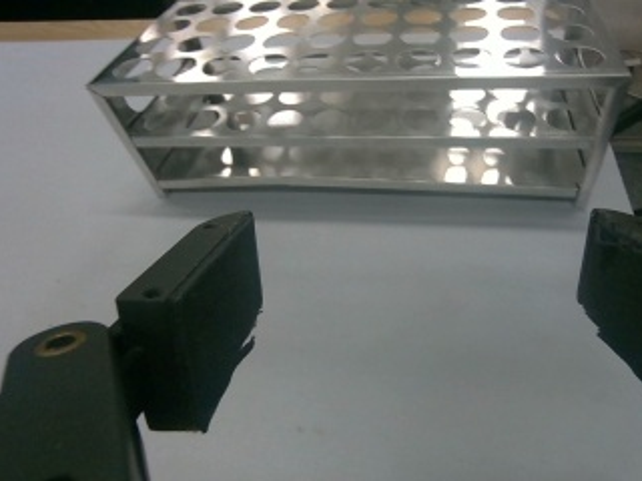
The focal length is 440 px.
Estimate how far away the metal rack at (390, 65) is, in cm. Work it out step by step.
Real size ≈ 24.1 cm
Opposite edges: (97, 100), (618, 100)
Apparent size = 618 - 97 = 521 px
Depth = focal length × real size / apparent size = 440 × 24.1 / 521 = 20.4 cm
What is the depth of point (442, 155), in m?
0.227
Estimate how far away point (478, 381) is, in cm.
17.1
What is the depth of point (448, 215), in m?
0.233
